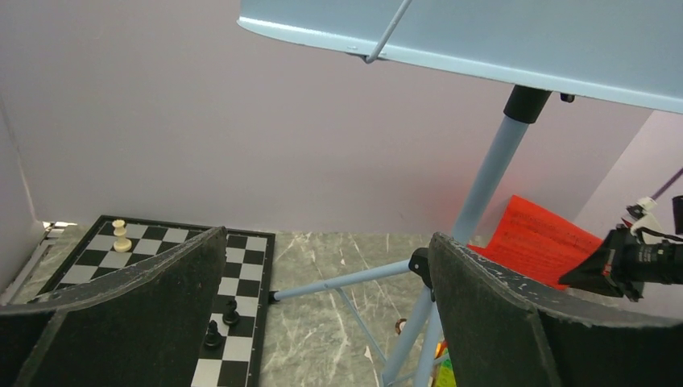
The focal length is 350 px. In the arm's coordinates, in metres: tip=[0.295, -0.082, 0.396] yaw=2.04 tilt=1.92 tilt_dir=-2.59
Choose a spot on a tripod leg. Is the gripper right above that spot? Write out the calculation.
Tripod leg: pixel (416, 320)
Where the gripper would land: below the image
Gap right in the image ≈ 0.123 m
Gap up in the image ≈ 0.126 m
Image right, in the arm's axes = (cos(yaw), sin(yaw)) = (cos(2.04), sin(2.04)) = (-0.452, 0.892)
Image up, in the arm's axes = (-sin(yaw), cos(yaw)) = (-0.892, -0.452)
Move = gap right × image right + gap up × image up = 0.123 × (-0.452, 0.892) + 0.126 × (-0.892, -0.452) = (-0.168, 0.053) m
New position = tip + move = (0.295, -0.082) + (-0.168, 0.053) = (0.127, -0.029) m
Length of the move = √((-0.168)² + 0.053²) = 0.176 m
Lined up (within 0.02 m)? 0.176 ≥ 0.02, so no
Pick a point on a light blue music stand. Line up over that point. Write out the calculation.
Light blue music stand: pixel (591, 48)
Where the gripper would land: below the image
Gap right in the image ≈ 0.129 m
Gap up in the image ≈ 0.091 m
Image right, in the arm's axes = (cos(yaw), sin(yaw)) = (cos(2.04), sin(2.04)) = (-0.452, 0.892)
Image up, in the arm's axes = (-sin(yaw), cos(yaw)) = (-0.892, -0.452)
Move = gap right × image right + gap up × image up = 0.129 × (-0.452, 0.892) + 0.091 × (-0.892, -0.452) = (-0.139, 0.074) m
New position = tip + move = (0.295, -0.082) + (-0.139, 0.074) = (0.156, -0.008) m
Length of the move = √((-0.139)² + 0.074²) = 0.157 m
Lined up before moving (within 0.02 m)? 0.157 ≥ 0.02, so no
